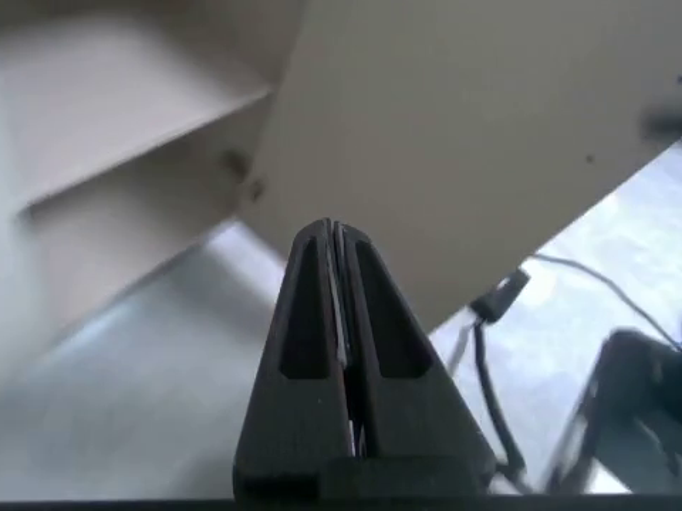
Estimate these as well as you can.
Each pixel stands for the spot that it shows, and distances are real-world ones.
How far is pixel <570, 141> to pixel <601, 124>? 3.2 cm.
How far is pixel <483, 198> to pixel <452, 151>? 7.2 cm.
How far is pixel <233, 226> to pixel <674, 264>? 154.2 cm.
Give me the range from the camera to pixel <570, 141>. 51.0 cm.
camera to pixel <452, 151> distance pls 58.6 cm.
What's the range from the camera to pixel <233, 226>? 94.8 cm.
